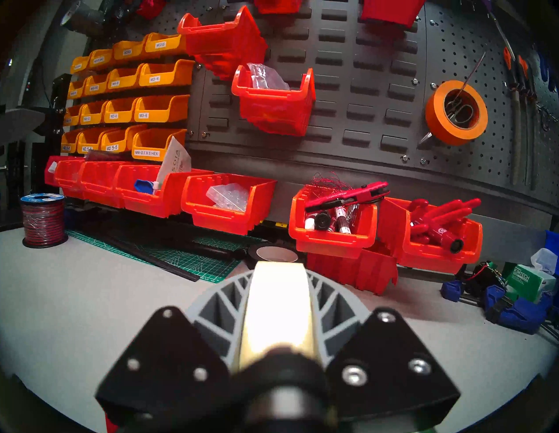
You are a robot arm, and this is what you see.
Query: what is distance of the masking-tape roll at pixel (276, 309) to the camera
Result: 8.9 cm
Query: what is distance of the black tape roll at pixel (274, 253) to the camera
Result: 40.8 cm
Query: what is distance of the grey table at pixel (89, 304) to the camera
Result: 21.3 cm
